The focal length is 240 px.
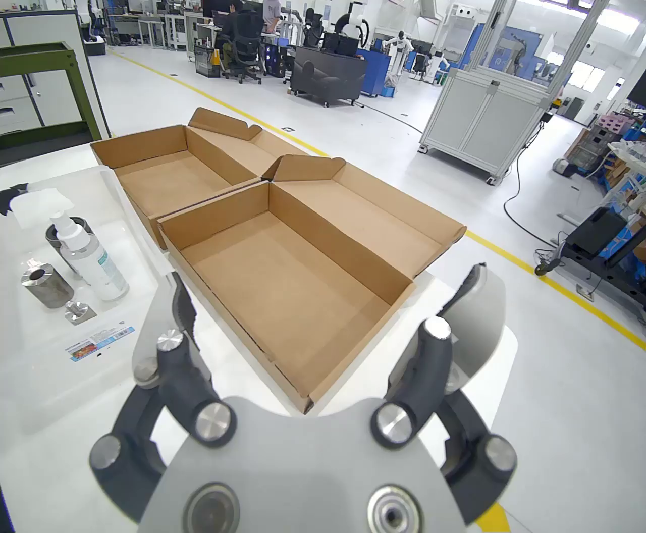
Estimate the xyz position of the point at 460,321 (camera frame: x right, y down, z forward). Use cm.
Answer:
(5.1, 2.4, 8.3)

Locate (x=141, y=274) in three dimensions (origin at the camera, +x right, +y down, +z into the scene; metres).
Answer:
(-0.269, 0.032, 0.364)

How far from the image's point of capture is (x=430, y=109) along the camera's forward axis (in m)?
4.097

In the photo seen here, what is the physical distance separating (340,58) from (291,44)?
178.3 centimetres

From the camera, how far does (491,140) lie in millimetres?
2106

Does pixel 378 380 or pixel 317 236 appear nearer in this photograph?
pixel 378 380

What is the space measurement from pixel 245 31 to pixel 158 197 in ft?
13.622

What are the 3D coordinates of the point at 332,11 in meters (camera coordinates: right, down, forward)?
(0.225, -3.232, 3.032)

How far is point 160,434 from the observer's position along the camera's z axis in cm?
23.1

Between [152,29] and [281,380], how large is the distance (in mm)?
6682

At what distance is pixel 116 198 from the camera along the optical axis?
1.335 feet

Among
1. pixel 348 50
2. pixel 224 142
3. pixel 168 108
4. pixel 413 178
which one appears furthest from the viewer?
pixel 348 50

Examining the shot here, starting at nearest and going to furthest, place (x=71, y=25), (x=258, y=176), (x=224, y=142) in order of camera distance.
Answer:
1. (x=258, y=176)
2. (x=224, y=142)
3. (x=71, y=25)

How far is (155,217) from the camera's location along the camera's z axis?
0.357 metres

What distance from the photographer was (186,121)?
2.192 m

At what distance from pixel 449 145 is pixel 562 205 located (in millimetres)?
1343

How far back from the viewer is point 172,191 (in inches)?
19.77

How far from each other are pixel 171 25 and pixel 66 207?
6230 mm

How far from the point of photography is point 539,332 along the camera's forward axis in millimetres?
1131

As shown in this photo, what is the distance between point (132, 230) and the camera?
1.360 ft

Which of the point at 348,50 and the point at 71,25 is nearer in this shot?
the point at 71,25

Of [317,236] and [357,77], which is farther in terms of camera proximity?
[357,77]

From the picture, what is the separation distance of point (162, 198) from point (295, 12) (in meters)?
5.417
